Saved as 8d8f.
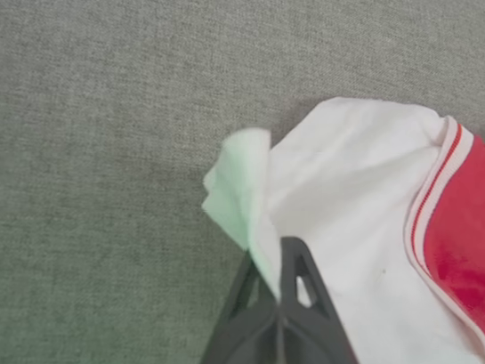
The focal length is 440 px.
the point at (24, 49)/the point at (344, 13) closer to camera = point at (24, 49)
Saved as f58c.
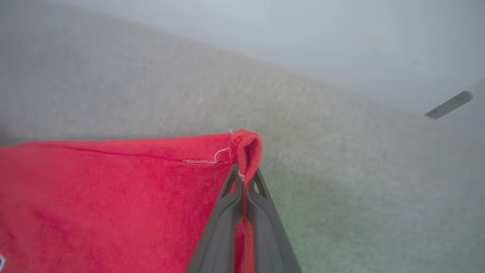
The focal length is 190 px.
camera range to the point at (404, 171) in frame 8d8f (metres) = 0.165
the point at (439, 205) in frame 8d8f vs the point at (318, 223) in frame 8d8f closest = point at (318, 223) in frame 8d8f
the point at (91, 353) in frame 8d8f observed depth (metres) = 0.135
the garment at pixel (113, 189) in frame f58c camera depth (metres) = 0.171
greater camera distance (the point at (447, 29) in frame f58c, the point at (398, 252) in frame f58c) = point at (447, 29) in frame f58c
